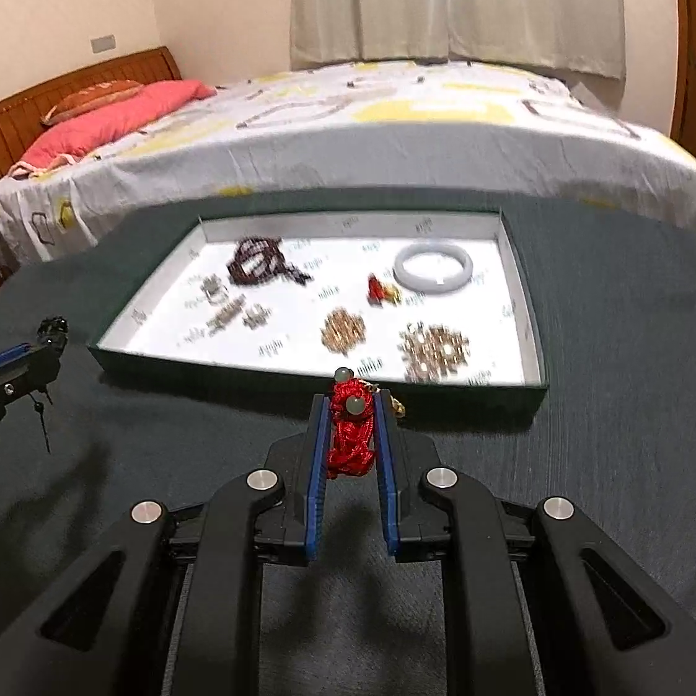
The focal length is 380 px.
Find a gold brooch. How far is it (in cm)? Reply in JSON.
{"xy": [341, 334], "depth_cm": 27.4}
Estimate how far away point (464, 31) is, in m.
1.34
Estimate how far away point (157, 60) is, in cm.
165.3
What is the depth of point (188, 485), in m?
0.20
